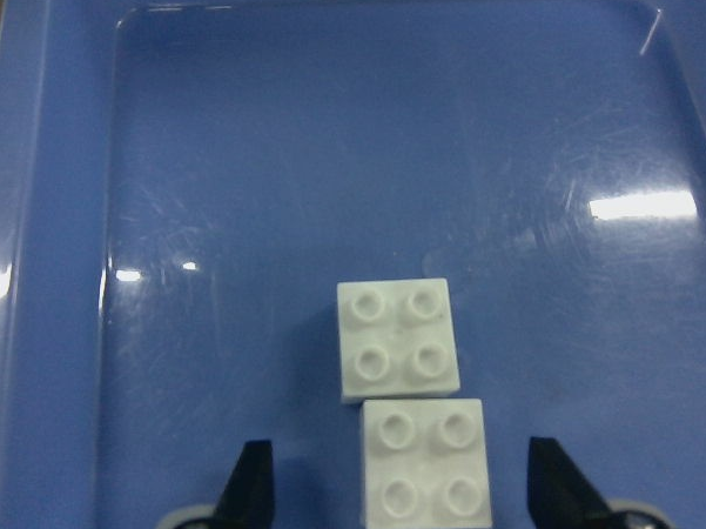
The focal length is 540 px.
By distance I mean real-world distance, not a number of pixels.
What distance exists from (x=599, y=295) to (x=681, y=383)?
0.120ft

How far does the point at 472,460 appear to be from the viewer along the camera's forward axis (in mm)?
144

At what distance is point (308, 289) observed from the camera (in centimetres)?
17.5

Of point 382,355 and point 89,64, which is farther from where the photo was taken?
point 89,64

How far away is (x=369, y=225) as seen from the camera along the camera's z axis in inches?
7.22

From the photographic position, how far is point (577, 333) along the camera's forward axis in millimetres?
174

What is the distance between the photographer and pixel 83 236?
0.567ft

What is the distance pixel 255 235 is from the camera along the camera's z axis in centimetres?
18.0

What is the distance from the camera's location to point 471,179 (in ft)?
0.63

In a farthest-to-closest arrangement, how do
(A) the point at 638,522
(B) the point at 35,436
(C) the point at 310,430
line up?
(C) the point at 310,430
(B) the point at 35,436
(A) the point at 638,522

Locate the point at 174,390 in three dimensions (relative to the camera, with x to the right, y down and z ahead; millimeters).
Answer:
(-53, 38, 163)

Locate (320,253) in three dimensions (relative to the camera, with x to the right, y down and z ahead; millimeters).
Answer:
(-11, -4, 179)

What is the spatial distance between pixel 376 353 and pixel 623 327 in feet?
0.28

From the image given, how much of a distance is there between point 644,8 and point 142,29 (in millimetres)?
201

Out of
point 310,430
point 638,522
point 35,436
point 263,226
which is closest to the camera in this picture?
point 638,522

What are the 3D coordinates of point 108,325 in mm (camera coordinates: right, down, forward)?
(-75, 19, 168)

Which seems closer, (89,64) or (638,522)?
(638,522)

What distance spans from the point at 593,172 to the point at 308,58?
11.3 cm

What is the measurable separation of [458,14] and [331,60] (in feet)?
0.18

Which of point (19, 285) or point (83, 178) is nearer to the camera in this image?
point (19, 285)

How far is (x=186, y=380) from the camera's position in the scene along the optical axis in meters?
0.16

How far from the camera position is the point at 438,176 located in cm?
19.1

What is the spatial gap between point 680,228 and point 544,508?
112mm
